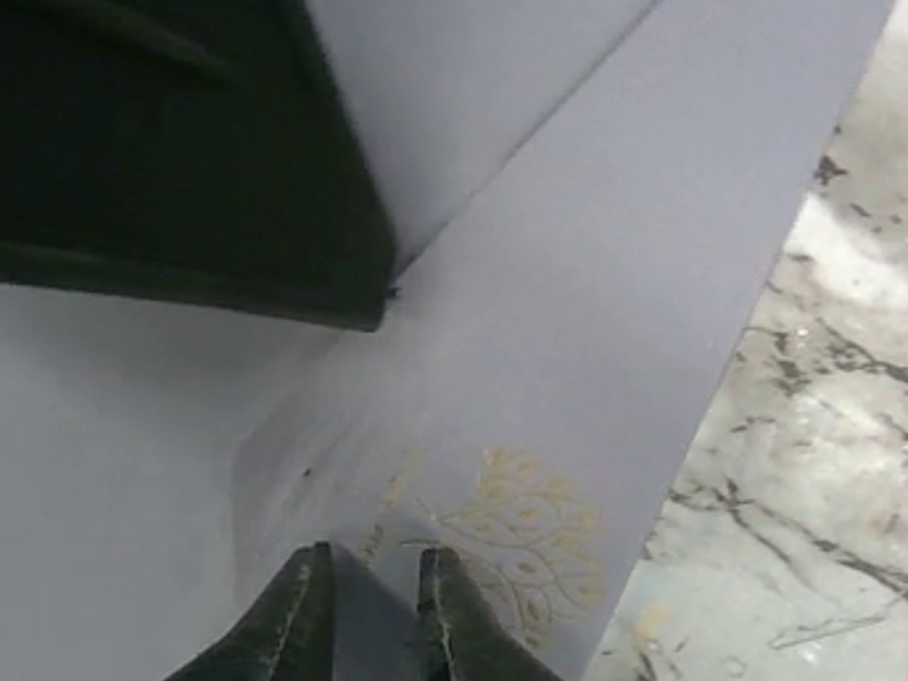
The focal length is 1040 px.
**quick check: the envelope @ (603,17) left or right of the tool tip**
Right

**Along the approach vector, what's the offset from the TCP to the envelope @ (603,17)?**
~5.7 cm

